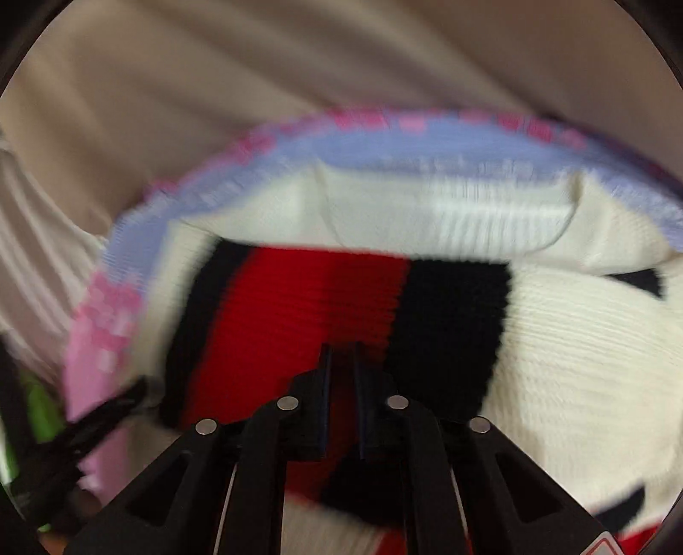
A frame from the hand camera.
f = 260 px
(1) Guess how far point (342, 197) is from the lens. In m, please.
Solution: Maybe 0.175 meters.
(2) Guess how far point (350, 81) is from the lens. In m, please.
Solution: Maybe 0.247 meters.
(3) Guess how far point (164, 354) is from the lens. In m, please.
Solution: Maybe 0.164 meters.
